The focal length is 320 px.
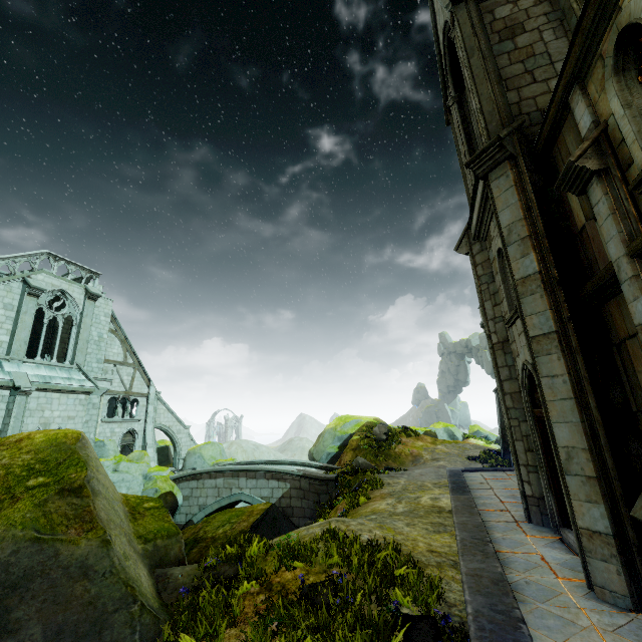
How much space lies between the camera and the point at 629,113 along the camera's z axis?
4.50 meters

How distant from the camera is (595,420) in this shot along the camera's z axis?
5363 millimetres

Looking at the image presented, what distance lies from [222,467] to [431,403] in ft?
219

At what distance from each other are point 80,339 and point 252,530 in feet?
58.1

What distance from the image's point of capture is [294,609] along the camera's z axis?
5.19 meters

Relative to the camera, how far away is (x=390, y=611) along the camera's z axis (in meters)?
4.88

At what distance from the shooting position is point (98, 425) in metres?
22.9

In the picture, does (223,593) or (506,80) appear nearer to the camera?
(223,593)

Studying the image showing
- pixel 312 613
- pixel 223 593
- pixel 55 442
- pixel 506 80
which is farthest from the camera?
pixel 506 80

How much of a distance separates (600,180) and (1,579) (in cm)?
1081

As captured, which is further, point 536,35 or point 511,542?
point 536,35

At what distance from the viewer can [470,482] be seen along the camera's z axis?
13953mm

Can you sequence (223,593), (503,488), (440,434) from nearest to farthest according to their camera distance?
(223,593), (503,488), (440,434)

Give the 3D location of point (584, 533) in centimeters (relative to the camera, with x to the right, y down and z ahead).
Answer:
(428, 345, 522)

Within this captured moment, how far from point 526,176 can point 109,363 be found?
2876cm

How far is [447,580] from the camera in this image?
6.00 metres

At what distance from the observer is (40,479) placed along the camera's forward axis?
20.6 ft

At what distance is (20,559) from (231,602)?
3283 millimetres

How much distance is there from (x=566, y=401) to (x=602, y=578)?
265cm

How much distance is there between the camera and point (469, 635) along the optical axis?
162 inches

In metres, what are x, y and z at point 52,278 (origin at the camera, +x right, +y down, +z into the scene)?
(-16.00, -2.54, 19.14)

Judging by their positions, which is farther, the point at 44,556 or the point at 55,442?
the point at 55,442

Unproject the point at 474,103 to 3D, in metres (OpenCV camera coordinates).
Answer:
(4.11, -5.79, 8.56)
